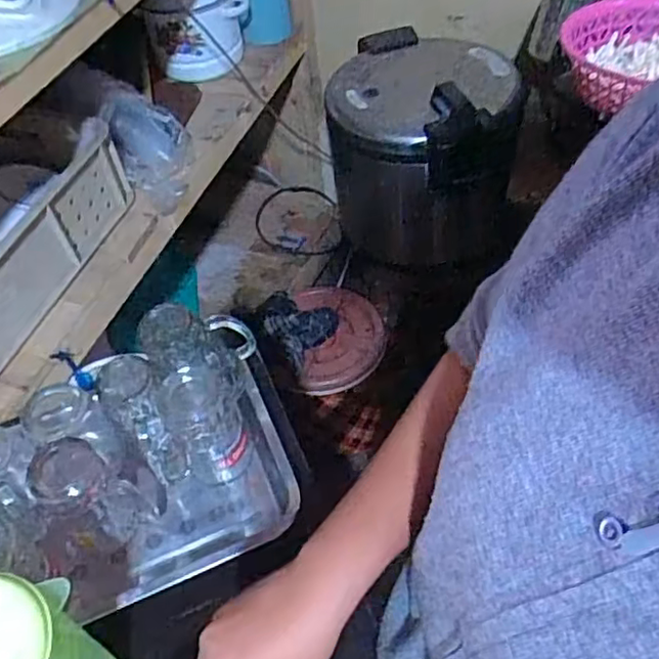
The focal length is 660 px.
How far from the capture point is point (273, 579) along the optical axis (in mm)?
432

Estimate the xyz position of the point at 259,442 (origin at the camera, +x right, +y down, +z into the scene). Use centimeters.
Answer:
(-8.0, 12.9, 75.0)

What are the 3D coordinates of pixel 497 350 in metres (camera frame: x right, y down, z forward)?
(0.087, 0.011, 0.340)

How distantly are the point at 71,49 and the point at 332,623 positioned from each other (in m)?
0.752

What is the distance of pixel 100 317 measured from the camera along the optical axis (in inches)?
40.07

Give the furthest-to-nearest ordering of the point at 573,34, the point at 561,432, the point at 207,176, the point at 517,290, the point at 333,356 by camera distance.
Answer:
the point at 333,356 > the point at 207,176 > the point at 573,34 > the point at 517,290 > the point at 561,432

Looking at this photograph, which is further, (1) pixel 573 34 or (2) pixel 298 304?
(2) pixel 298 304

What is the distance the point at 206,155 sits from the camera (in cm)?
121.7

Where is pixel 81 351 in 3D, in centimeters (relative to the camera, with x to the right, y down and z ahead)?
(-37.1, 3.3, 98.1)

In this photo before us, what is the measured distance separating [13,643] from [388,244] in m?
1.203

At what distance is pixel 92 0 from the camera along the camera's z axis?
84.3 cm

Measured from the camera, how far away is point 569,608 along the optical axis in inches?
9.82

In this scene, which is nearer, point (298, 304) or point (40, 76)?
point (40, 76)

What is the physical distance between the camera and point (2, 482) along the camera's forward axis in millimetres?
645

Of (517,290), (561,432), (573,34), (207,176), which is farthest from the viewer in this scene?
(207,176)

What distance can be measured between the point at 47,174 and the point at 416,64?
29.96 inches

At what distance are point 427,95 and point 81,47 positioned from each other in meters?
0.654

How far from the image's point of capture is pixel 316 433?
4.910ft

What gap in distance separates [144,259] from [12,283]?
0.733 feet

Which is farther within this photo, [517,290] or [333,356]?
[333,356]

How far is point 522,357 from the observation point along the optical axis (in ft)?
1.028

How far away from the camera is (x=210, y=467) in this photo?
2.369 feet

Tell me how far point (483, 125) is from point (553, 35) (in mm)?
208
